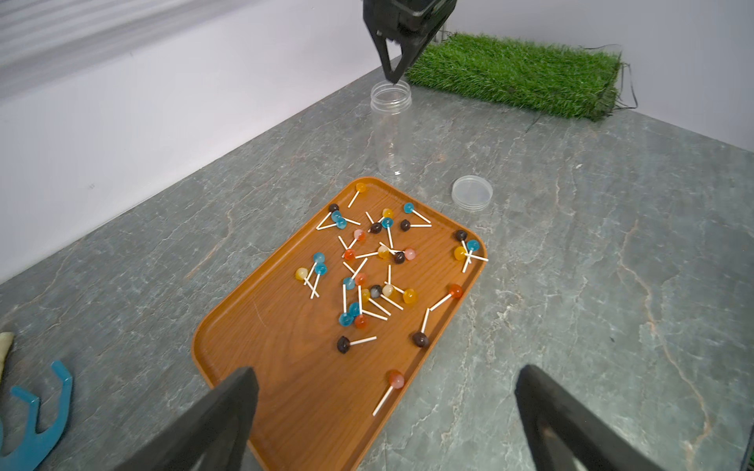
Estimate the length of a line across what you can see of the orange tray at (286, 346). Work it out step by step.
Physical size ≈ 22.6 cm
Opposite edges: (250, 274), (413, 379)
Size in the image = √((413 - 250)² + (379 - 274)²) = 194 px
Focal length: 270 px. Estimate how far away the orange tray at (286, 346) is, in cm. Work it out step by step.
Distance = focal length × physical size / size in the image = 270 × 22.6 / 194 = 31.5 cm
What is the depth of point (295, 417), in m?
0.251
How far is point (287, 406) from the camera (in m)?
0.257
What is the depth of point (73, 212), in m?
0.419
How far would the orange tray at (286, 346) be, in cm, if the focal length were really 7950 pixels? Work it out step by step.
Distance = focal length × physical size / size in the image = 7950 × 22.6 / 194 = 926.1 cm
